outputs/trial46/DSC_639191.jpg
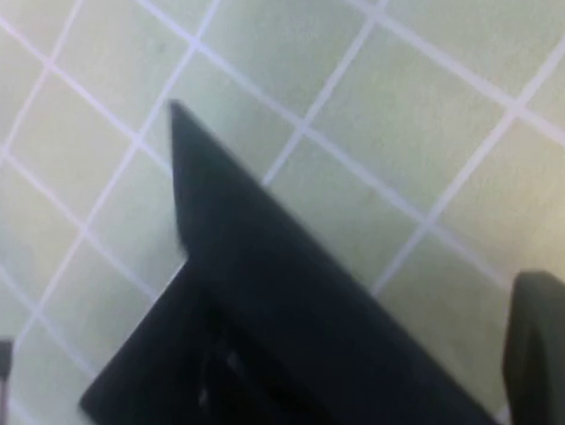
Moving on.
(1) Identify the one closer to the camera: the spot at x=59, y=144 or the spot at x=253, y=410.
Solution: The spot at x=253, y=410
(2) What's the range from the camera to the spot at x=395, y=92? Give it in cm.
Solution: About 20.2 cm
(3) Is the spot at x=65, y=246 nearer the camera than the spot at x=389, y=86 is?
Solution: No
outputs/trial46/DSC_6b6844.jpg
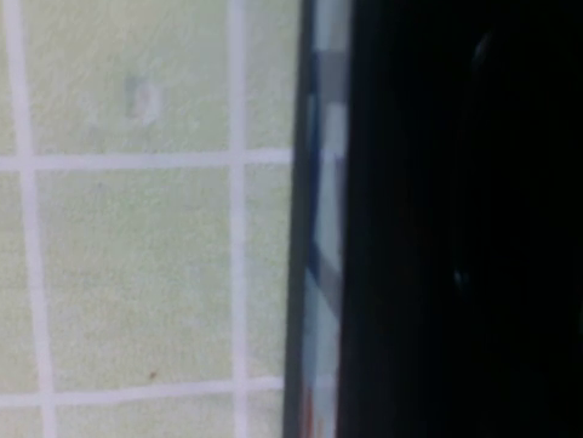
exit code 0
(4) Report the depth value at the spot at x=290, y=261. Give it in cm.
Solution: About 14.6 cm
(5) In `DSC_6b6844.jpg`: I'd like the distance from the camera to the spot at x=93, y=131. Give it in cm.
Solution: About 13.6 cm
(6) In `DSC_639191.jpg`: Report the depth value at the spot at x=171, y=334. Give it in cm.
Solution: About 22.0 cm
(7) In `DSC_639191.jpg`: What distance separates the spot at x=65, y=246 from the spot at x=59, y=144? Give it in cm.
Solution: About 3.7 cm
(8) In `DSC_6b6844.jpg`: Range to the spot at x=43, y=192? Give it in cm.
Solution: About 13.7 cm
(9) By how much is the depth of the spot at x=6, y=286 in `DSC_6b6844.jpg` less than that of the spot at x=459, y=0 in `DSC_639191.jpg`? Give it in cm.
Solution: 5.2 cm
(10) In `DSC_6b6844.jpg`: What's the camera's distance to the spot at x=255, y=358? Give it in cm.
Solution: About 15.0 cm
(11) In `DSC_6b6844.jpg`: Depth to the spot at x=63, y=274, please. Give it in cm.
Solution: About 14.1 cm
